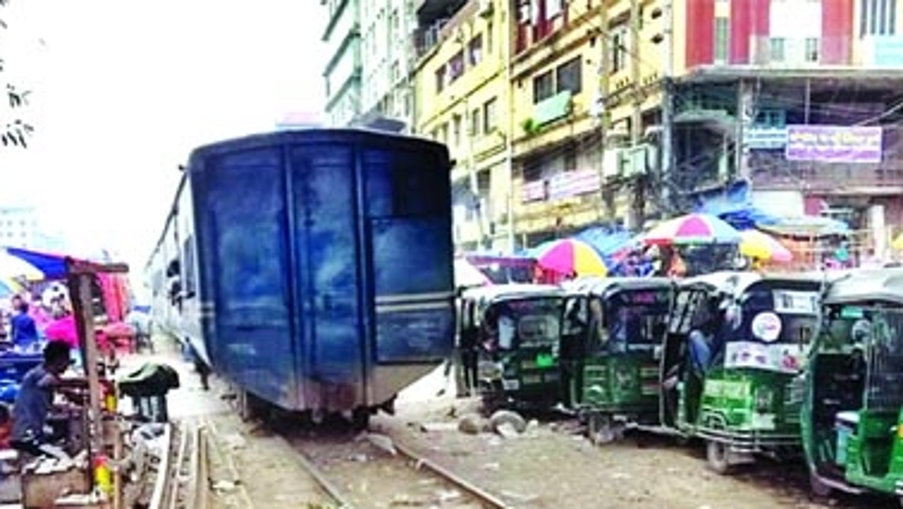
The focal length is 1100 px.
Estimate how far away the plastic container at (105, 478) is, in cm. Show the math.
Opposite edges: (103, 455), (104, 496)
Real size: about 27.2 cm
Size in the image = sqrt((104 - 103)^2 + (496 - 455)^2) = 41 px
Distance from the camera = focal length * real size / size in the image = 1100 * 27.2 / 41 = 729.8 cm
